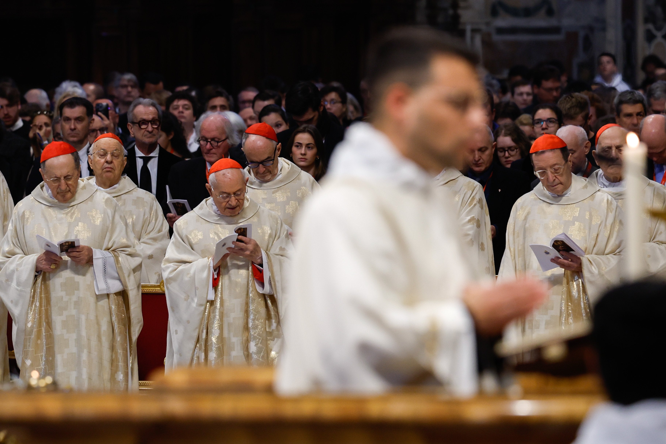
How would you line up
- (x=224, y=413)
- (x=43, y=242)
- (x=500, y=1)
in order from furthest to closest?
(x=500, y=1)
(x=43, y=242)
(x=224, y=413)

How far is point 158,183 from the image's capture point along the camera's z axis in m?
17.9

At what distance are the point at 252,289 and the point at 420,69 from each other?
10.1 metres

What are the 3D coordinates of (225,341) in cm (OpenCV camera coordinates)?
(-81, 90, 1397)

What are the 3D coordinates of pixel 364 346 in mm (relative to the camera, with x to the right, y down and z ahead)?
(63, 250, 3732)

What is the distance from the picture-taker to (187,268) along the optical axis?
13898mm

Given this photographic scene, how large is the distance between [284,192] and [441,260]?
11917mm

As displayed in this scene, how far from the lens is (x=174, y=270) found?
552 inches

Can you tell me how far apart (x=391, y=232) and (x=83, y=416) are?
0.82 m

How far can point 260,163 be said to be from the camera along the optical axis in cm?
1591

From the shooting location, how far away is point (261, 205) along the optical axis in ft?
50.0

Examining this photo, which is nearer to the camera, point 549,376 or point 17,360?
point 549,376

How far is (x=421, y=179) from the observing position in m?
4.09

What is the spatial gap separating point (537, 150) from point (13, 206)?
477 centimetres

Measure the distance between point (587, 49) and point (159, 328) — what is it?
1619cm

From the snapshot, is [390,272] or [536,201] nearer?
[390,272]

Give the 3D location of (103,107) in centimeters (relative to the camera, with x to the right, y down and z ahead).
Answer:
(-249, -124, 2014)

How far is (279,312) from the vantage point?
14.2 meters

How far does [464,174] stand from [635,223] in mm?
12039

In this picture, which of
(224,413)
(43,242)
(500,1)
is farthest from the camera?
(500,1)

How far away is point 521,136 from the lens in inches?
704

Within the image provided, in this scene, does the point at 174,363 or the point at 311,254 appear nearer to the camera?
the point at 311,254

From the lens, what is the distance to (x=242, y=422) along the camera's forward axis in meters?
3.46
